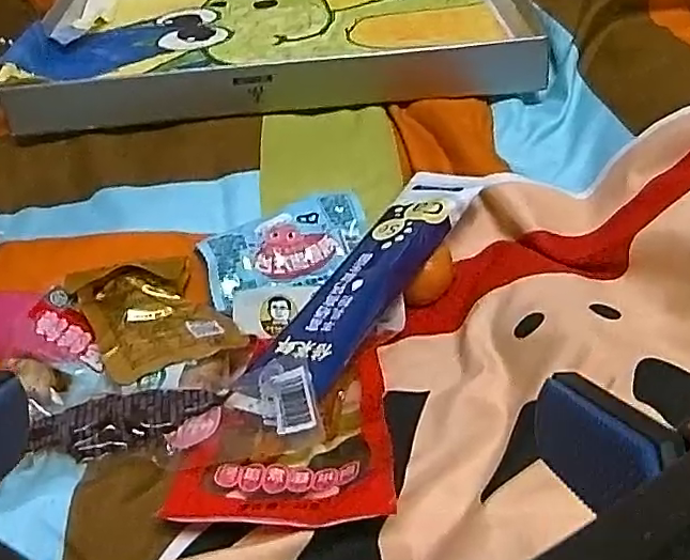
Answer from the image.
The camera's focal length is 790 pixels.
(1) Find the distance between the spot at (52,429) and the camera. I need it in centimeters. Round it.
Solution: 29 centimeters, roughly.
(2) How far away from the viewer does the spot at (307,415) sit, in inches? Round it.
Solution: Roughly 12 inches from the viewpoint.
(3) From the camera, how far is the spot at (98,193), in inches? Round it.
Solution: The camera is 17 inches from the spot at (98,193).
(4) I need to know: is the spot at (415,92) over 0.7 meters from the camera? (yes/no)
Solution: No.
